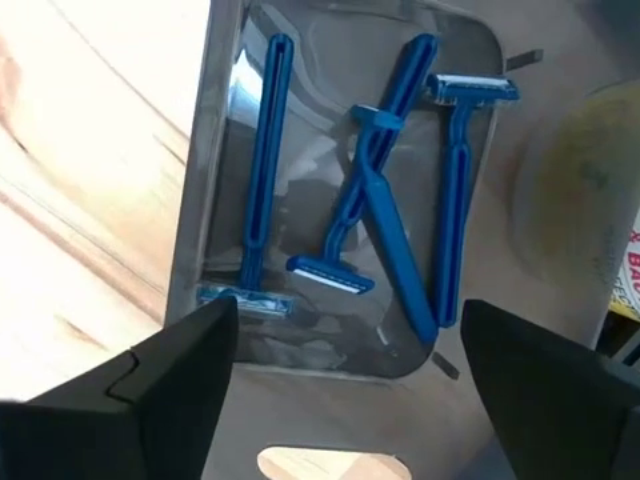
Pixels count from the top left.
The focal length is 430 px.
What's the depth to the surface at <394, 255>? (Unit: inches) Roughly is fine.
approximately 8 inches
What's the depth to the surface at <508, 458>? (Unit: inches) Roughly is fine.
approximately 3 inches
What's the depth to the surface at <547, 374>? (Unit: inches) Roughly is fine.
approximately 3 inches
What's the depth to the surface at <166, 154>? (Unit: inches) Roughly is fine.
approximately 7 inches
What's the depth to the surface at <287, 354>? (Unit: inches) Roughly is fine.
approximately 8 inches
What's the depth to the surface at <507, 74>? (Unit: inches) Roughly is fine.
approximately 8 inches
